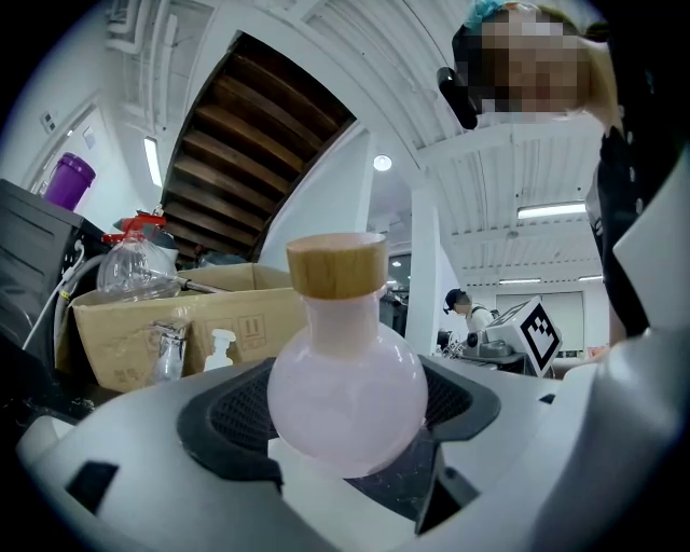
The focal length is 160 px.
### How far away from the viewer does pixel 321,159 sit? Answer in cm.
171.2

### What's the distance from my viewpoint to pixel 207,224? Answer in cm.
161.1

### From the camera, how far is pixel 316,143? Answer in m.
1.331

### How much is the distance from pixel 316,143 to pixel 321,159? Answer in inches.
15.7

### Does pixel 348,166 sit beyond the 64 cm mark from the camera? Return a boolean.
true

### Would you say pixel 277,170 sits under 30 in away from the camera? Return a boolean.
false

